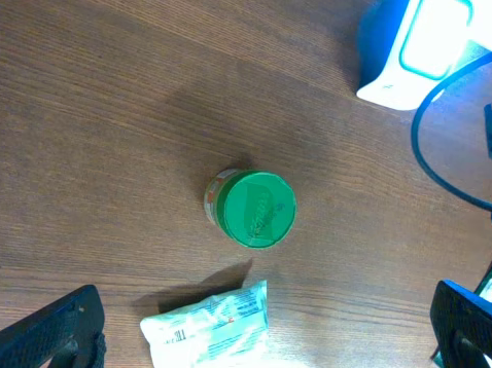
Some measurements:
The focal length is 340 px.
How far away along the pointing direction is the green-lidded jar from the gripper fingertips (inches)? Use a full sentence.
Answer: The green-lidded jar lies ahead of the gripper tips, along the gripper axis, by 7 inches.
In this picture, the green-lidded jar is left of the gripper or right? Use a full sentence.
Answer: To grasp the green-lidded jar, the jaws have to slide left.
